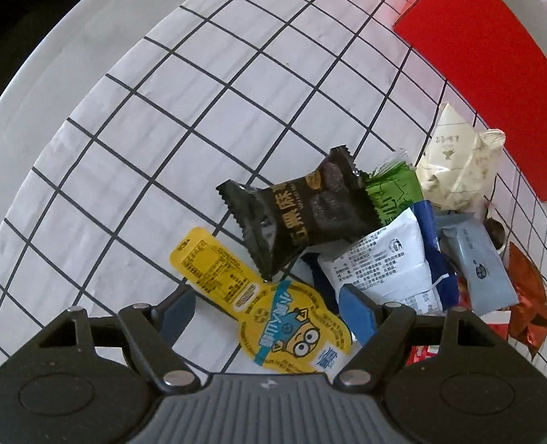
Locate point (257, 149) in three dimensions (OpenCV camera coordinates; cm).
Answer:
(-1.0, -4.4, 17.7)

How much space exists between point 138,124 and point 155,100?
0.061 feet

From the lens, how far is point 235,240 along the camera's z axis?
16.9 centimetres

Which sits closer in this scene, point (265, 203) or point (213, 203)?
point (265, 203)

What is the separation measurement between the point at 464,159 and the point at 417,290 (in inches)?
3.74

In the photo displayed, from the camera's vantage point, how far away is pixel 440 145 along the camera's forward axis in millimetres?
173

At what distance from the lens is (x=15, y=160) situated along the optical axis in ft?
0.450

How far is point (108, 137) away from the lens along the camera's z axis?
15.5cm

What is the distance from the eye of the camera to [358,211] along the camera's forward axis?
158 mm

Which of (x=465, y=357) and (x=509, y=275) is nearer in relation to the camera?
(x=465, y=357)

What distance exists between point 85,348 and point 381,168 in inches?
6.85

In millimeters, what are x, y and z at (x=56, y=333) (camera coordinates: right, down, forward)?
(-65, 34, 68)

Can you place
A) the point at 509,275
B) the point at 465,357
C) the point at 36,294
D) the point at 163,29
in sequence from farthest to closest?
the point at 509,275
the point at 163,29
the point at 36,294
the point at 465,357

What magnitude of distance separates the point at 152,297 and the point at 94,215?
0.058 m

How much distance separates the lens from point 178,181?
6.46 inches

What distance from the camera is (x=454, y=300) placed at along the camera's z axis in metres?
0.141

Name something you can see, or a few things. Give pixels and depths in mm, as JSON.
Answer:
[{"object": "cream packet", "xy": [458, 167], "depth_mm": 171}, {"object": "black wrapped snack", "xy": [299, 211], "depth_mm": 146}, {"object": "red box", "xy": [492, 71], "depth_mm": 184}, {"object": "yellow cartoon-printed pouch", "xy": [271, 308], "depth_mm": 160}, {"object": "grey-blue bar", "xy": [476, 268], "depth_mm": 173}, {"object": "counter", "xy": [191, 111], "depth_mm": 169}]

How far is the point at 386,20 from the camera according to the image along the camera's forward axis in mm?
220
